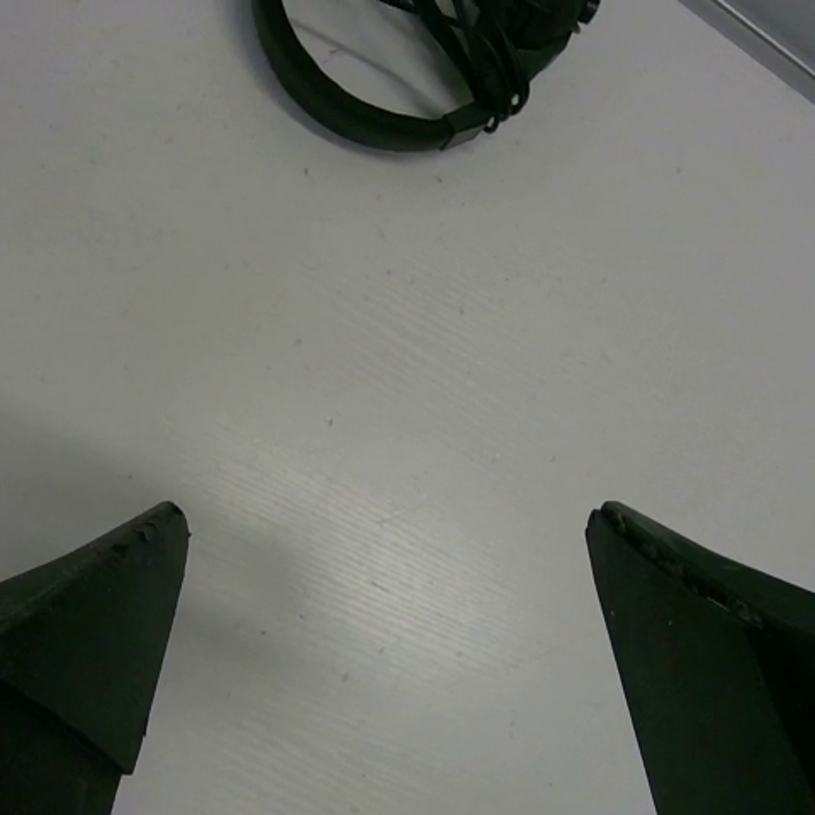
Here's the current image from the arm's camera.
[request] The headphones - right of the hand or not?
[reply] Yep
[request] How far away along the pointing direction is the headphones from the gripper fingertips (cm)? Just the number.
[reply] 26.5
